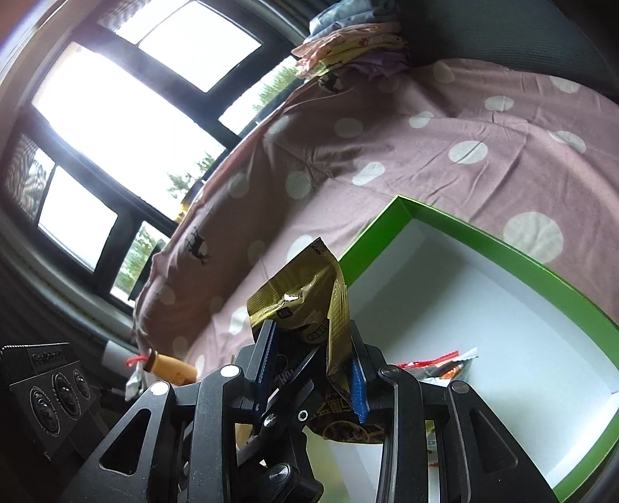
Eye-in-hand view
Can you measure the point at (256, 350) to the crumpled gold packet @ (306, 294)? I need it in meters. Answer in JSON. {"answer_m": 0.032}
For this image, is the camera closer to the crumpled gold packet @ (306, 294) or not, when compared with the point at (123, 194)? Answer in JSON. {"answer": true}
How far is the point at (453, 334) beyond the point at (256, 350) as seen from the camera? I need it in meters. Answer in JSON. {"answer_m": 0.081}
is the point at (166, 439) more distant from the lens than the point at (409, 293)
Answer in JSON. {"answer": false}
